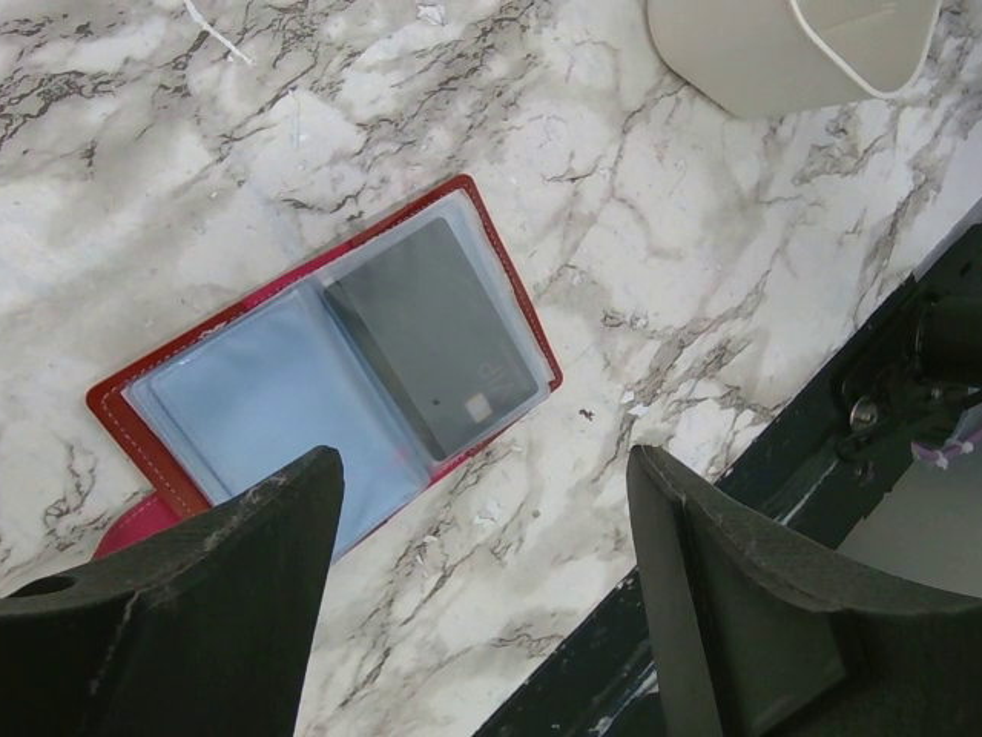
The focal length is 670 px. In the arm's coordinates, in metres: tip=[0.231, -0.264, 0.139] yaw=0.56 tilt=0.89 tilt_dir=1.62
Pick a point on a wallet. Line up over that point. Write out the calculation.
Wallet: pixel (381, 360)
Where the gripper would land: (339, 395)
Gap right in the image ≈ 0.016 m
Gap up in the image ≈ 0.012 m
Image right, in the arm's axes = (cos(yaw), sin(yaw)) = (cos(0.56), sin(0.56)) = (0.847, 0.531)
Image up, in the arm's axes = (-sin(yaw), cos(yaw)) = (-0.531, 0.847)
Move = gap right × image right + gap up × image up = 0.016 × (0.847, 0.531) + 0.012 × (-0.531, 0.847) = (0.007, 0.019) m
Goal = tip + move = (0.231, -0.264) + (0.007, 0.019) = (0.238, -0.245) m
Distance to move = √(0.007² + 0.019²) = 0.02025 m
Lined up before the move (within 0.02 m)? 0.02025 ≥ 0.02, so no
